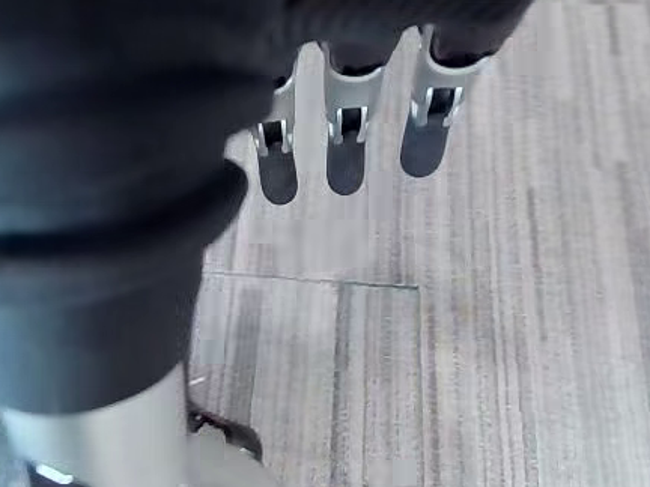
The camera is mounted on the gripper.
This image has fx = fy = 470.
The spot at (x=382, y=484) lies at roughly 0.47 m from the camera.
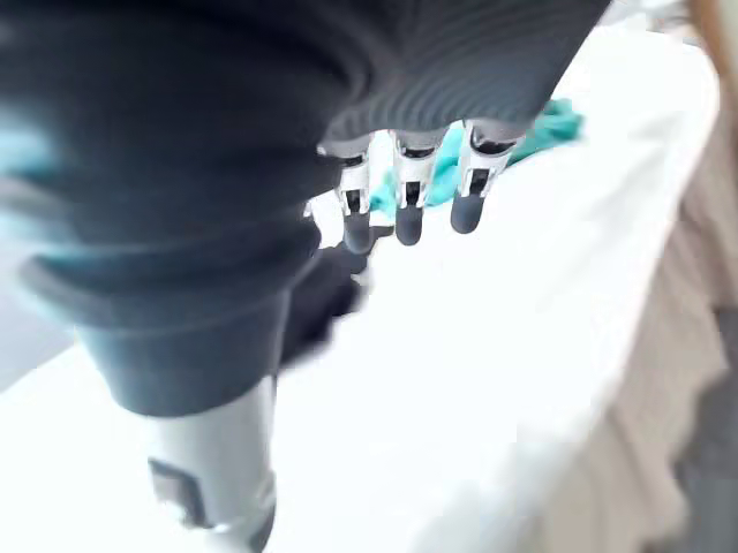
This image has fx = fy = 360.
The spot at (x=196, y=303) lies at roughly 0.06 m from the camera.
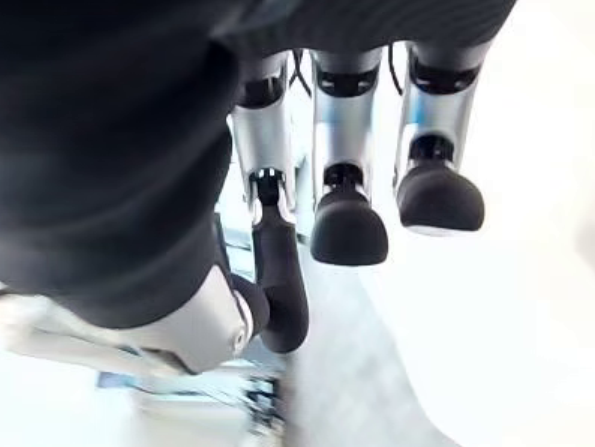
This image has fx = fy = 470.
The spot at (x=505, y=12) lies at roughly 0.09 m from the camera.
